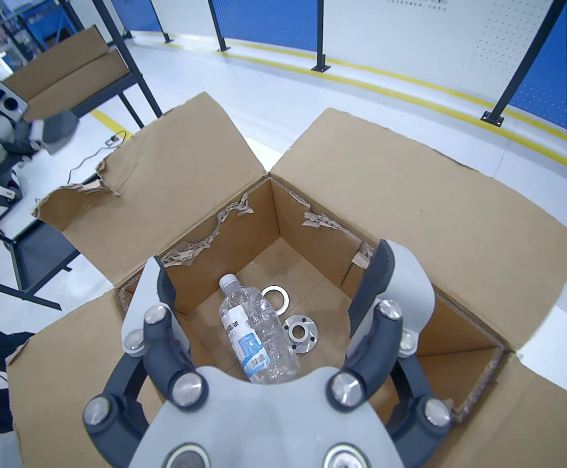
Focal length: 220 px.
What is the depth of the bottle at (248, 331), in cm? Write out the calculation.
Physical size ≈ 6.9 cm
Edges: (230, 340), (277, 317)
Size in the image = sqrt((277 - 230)^2 + (340 - 317)^2) = 52 px
Distance from the camera = focal length * physical size / size in the image = 220 * 6.9 / 52 = 29.2 cm
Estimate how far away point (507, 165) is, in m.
1.187
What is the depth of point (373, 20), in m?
1.428
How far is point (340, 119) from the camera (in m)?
0.284
